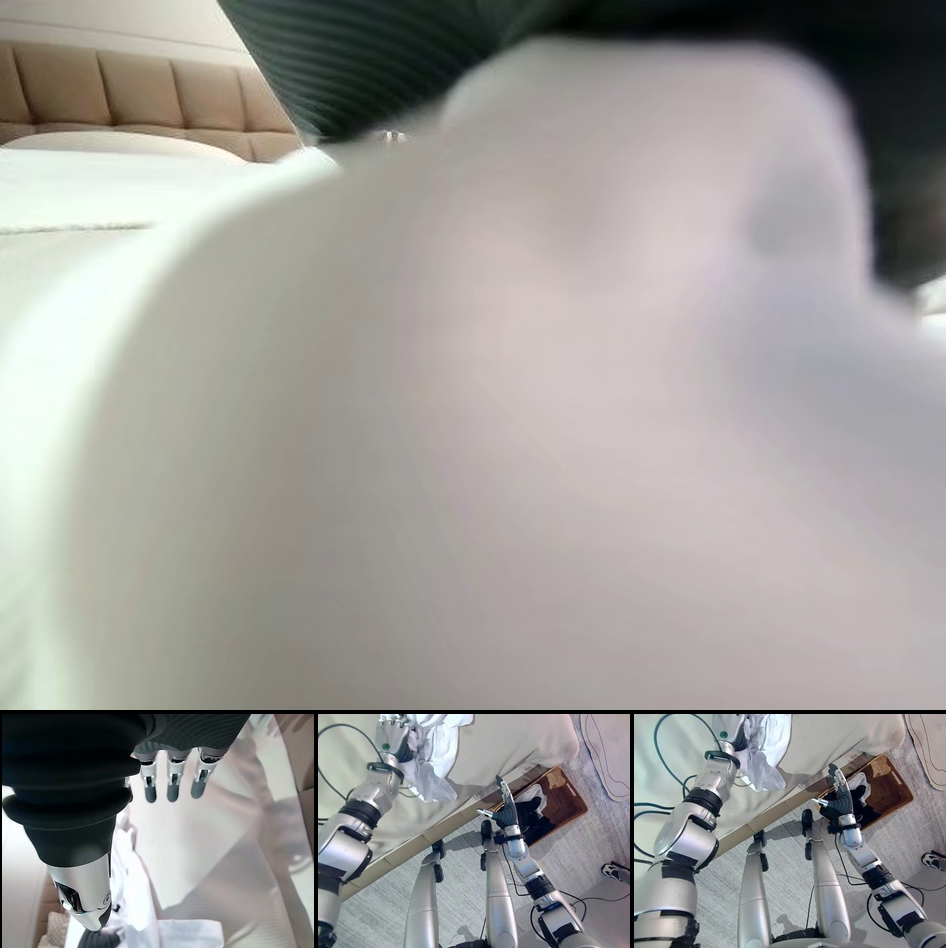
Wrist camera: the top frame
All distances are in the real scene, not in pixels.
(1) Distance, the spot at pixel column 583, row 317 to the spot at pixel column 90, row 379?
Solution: Approximately 7.0cm.
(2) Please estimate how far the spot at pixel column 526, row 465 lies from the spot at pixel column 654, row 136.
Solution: Estimated: 3.9cm.
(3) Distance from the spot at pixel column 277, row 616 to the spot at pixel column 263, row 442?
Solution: That's roughly 1.8cm.
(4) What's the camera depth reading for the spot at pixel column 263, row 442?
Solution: Close to 5.1cm.
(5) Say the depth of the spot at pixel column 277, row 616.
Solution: About 4.5cm from the camera.
